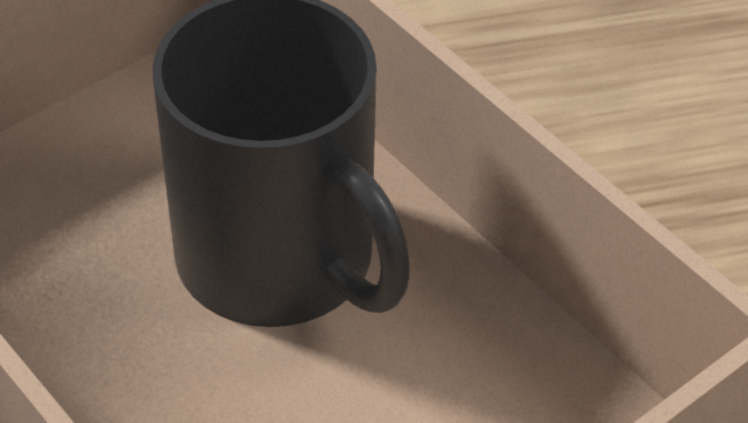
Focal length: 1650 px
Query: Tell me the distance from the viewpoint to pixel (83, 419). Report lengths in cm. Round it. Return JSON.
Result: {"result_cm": 58}
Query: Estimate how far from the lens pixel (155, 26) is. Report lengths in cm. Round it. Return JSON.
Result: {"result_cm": 69}
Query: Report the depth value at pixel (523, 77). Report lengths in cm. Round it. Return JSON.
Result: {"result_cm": 70}
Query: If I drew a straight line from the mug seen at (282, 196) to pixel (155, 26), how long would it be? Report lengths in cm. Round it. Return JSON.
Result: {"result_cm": 17}
